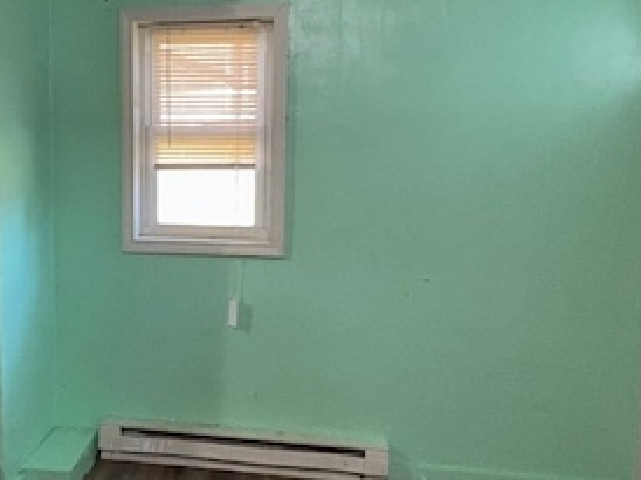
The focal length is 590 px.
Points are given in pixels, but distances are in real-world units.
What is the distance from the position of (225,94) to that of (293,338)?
1.15 m

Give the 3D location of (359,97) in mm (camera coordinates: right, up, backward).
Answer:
(131, 626, -2582)

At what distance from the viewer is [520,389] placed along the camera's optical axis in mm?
2789

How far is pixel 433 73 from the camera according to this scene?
2.58m

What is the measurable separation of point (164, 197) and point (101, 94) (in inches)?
22.0

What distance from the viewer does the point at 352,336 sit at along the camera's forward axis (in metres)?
2.74

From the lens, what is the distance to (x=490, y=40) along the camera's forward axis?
257 cm

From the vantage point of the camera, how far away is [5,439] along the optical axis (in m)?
2.23

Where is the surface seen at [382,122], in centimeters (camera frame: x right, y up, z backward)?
(23, 51, -260)

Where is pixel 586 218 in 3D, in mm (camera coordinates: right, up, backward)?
(1038, 103, -2689)

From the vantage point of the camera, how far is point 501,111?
2.61m

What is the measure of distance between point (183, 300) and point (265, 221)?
0.54 meters

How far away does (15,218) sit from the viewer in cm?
221

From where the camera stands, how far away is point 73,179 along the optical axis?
2.56 metres

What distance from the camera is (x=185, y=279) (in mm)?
2674

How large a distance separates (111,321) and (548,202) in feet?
6.55

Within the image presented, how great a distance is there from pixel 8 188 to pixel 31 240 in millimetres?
317

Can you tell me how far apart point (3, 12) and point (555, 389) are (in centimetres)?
275
